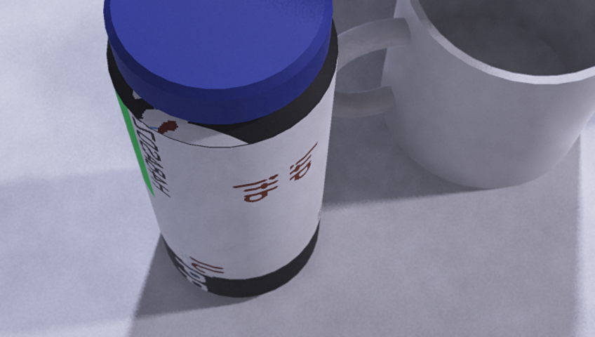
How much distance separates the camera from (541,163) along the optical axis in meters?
0.337

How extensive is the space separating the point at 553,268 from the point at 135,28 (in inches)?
7.99

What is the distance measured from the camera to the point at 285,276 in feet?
1.033

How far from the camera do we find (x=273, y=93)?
20.1cm

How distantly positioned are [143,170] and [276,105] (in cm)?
6.5

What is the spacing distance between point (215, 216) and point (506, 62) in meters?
0.176

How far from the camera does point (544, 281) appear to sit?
0.332 meters

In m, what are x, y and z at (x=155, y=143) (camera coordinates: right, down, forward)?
(-0.037, -0.006, 0.222)

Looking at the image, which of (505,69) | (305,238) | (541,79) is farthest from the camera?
(505,69)

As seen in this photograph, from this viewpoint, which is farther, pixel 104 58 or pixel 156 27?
pixel 104 58

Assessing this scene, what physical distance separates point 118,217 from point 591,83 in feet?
0.603

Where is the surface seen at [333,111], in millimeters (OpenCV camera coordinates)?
(14, -22, 331)

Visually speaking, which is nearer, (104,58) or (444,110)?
(444,110)

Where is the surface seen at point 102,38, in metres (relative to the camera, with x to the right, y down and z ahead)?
(-0.086, -0.057, 0.378)

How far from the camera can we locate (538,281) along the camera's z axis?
1.088 ft

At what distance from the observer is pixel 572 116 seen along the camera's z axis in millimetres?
304

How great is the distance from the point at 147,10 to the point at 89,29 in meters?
0.184

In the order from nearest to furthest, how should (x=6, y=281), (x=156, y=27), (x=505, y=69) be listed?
(x=156, y=27) → (x=6, y=281) → (x=505, y=69)

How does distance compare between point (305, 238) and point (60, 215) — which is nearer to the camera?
point (305, 238)

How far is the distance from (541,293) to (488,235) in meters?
0.030

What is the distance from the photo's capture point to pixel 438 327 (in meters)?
0.323

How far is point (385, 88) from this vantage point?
0.341m

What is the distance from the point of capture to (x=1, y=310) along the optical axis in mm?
322
